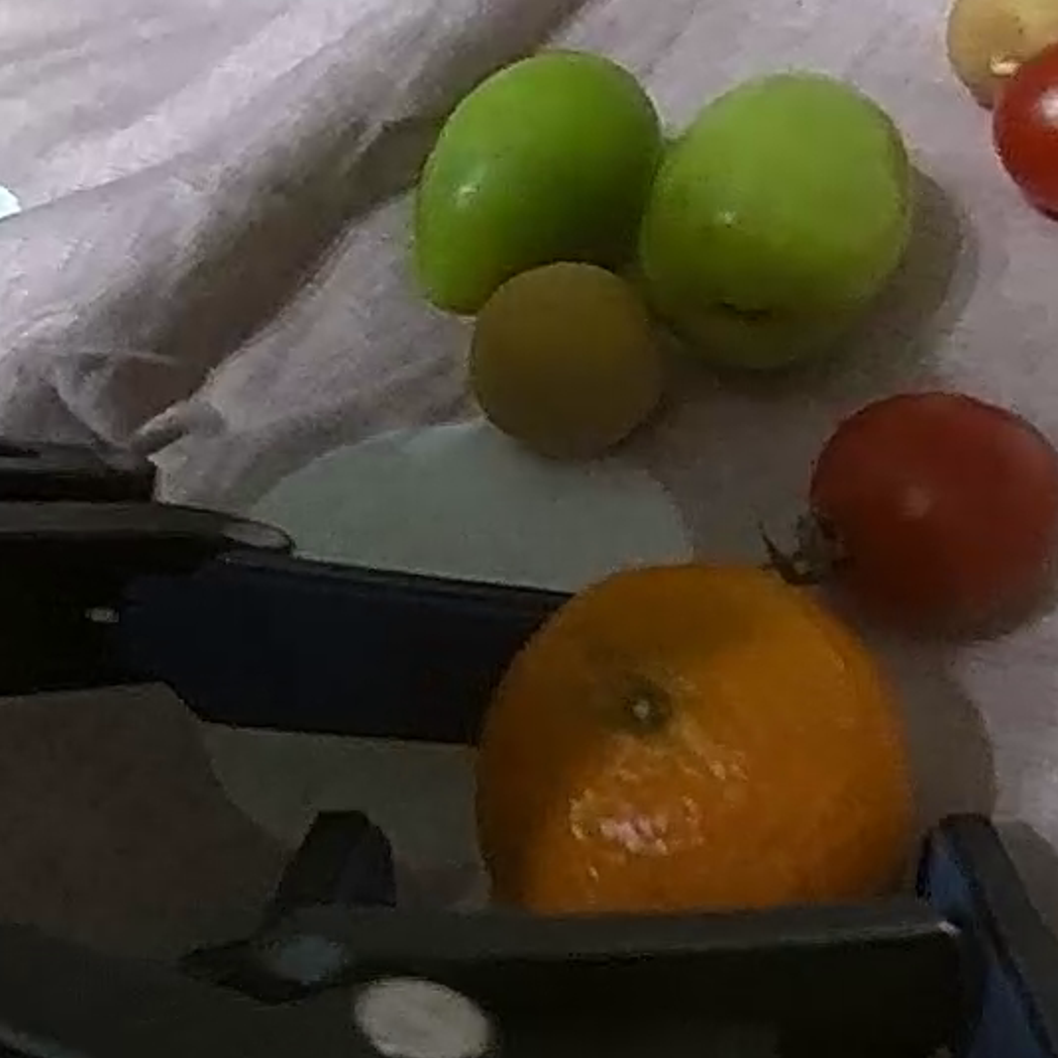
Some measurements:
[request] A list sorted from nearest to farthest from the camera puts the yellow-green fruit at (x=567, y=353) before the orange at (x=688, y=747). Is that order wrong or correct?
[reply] wrong
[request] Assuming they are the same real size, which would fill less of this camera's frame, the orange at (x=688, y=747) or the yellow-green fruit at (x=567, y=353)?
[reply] the yellow-green fruit
